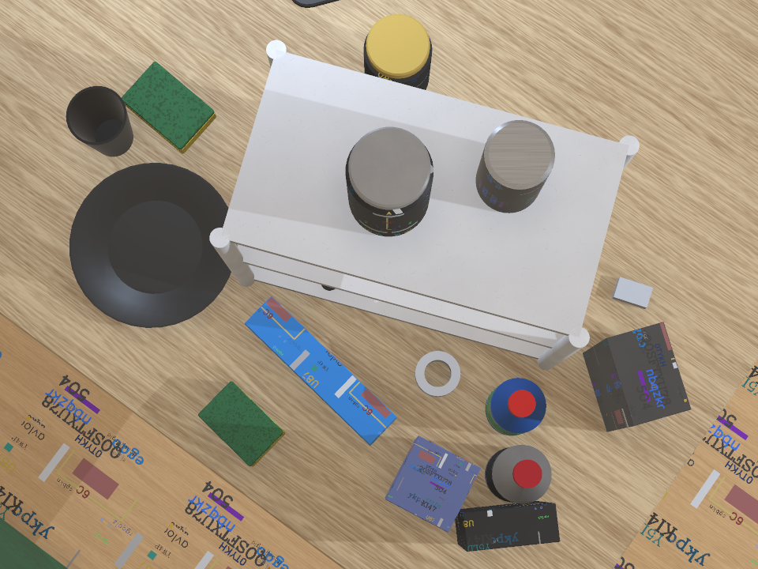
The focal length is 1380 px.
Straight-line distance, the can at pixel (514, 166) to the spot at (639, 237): 0.45 metres.
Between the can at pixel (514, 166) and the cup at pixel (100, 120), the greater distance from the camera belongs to the cup.
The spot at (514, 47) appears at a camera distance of 1.71 metres.
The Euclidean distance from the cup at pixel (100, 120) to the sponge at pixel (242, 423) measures 0.41 metres.
